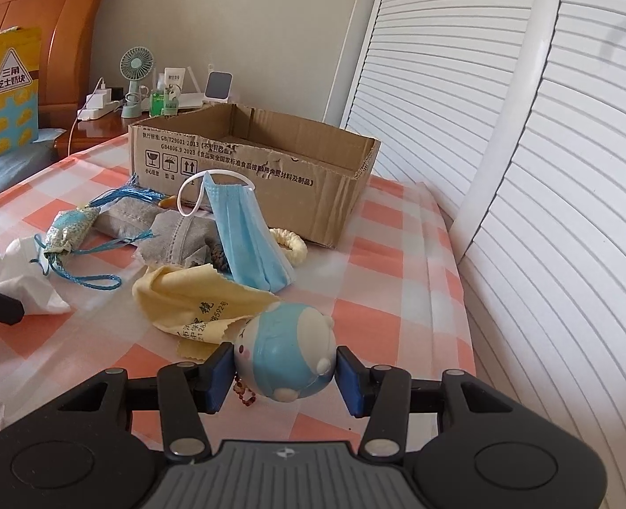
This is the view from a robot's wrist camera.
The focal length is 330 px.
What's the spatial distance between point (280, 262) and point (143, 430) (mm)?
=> It comes to 153 mm.
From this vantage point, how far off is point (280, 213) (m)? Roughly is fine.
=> Roughly 0.31 m from the viewpoint.
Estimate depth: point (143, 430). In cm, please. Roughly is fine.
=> It's 14 cm away.
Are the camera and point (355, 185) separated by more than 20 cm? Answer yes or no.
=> Yes
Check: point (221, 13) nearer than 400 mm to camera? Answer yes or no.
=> No
